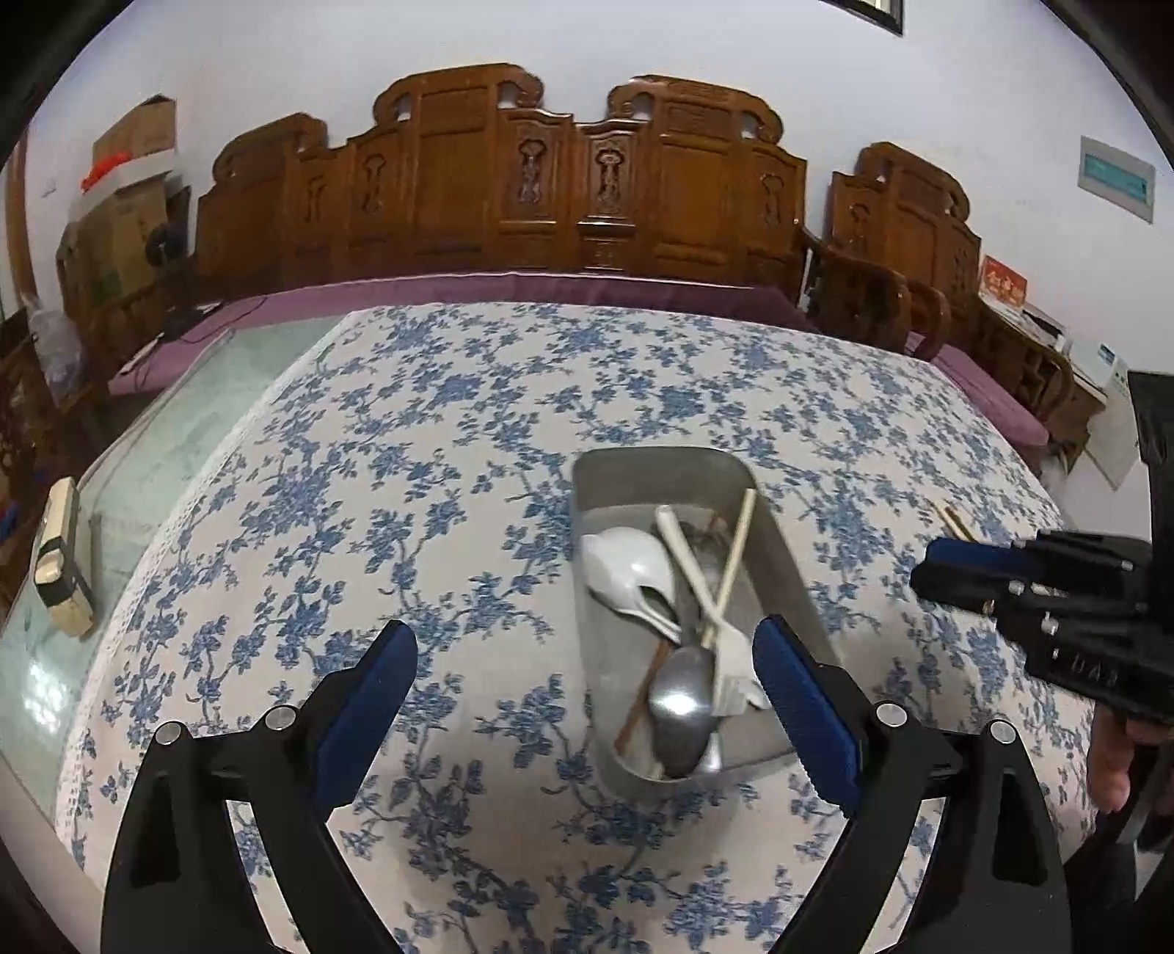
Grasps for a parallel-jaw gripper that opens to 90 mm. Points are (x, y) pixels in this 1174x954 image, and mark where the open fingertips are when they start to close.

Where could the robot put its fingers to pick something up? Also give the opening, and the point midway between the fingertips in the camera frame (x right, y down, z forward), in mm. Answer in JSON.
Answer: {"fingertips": [[709, 754], [709, 812]], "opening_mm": 31, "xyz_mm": [59, 136, 180]}

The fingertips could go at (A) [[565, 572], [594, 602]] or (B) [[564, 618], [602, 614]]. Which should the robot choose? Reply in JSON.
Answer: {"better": "B", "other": "finger_hits_object"}

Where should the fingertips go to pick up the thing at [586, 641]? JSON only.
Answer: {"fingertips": [[557, 589], [601, 585]]}

